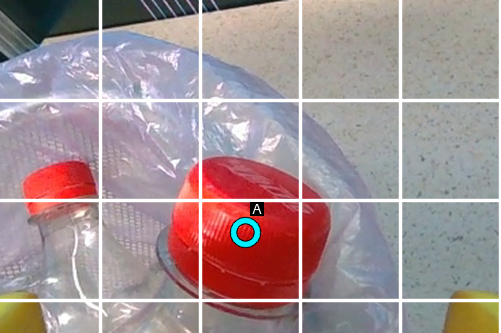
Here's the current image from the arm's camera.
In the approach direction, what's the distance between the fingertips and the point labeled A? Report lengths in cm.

0.8 cm.

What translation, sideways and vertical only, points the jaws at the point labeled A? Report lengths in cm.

Move the gripper 0.0 cm right and 1.3 cm up.

